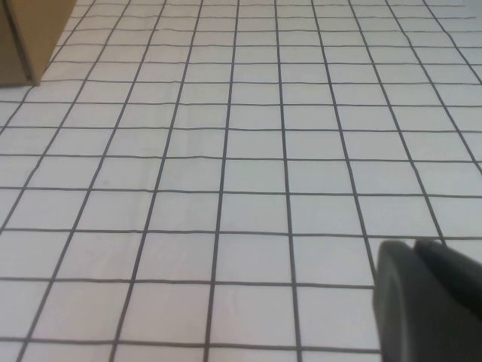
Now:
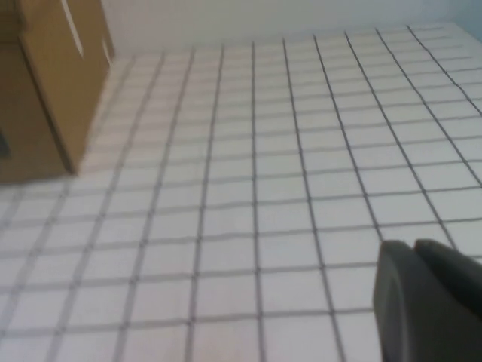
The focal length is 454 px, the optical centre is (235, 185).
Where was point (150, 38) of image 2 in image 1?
out of view
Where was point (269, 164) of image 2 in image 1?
[247, 100]
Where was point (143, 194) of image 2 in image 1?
[110, 117]
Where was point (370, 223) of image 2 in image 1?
[343, 168]
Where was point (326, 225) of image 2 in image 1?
[298, 166]
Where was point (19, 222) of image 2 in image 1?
out of view
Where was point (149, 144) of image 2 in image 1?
[121, 66]
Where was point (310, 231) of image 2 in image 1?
[282, 170]
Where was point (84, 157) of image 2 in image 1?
[49, 71]
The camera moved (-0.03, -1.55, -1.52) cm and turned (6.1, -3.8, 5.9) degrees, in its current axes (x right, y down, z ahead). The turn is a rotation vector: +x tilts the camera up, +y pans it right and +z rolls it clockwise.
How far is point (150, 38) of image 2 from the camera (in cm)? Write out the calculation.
Same point in image 1: out of view, so can't triangulate
Depth ≈ 74.2 cm
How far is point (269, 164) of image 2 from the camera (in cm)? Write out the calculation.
Same point in image 1: (247, 100)
Lens distortion: small
With the camera's turn undone = (247, 100) rotated by (-6.1, 3.8, -5.9) degrees = (271, 147)
Shift in y = 147 - 164 = -17 px
Pixels from centre = 147 - 185 = -38 px
Depth = (focal length * move down - pixels from centre * move ahead) / shift = (454 * (-1.55) - (-38) * (-1.52)) / (-17) = (-703.7 - 57.76) / (-17) = -761.46 / (-17) = 44.8 cm
